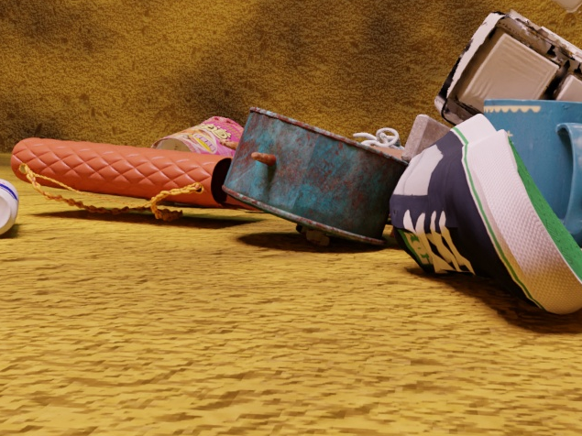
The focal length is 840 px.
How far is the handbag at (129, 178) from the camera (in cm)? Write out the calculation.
Edges: (12, 151), (248, 209)
Real size ≈ 19.9 cm
Size in pixels = √((248 − 12)² + (209 − 151)²) = 243 px
Distance from the camera = focal length × real size ÷ size in pixels = 840 × 19.9 ÷ 243 = 68.8 cm
